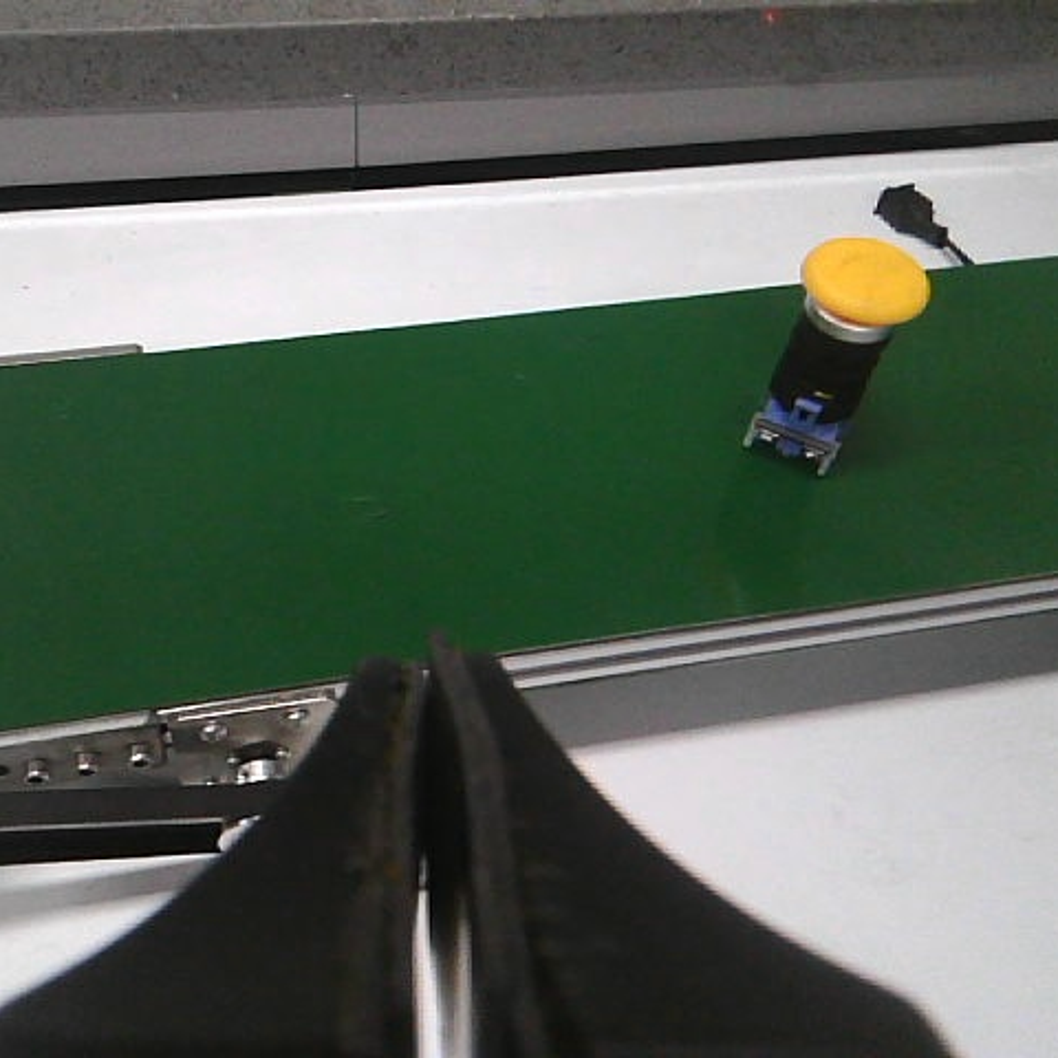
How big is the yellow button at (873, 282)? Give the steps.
True span: about 3.5 cm
Edges: (805, 282), (929, 282)
Apparent span = 929 - 805 = 124 px
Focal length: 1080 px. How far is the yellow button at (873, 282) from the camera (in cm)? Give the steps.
Distance from the camera = focal length * true span / apparent span = 1080 * 3.5 / 124 = 30.5 cm
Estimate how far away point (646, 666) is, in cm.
34.2
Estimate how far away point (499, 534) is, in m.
0.357
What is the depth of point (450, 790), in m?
0.102
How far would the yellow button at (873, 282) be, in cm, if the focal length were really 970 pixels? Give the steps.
Distance from the camera = focal length * true span / apparent span = 970 * 3.5 / 124 = 27.4 cm
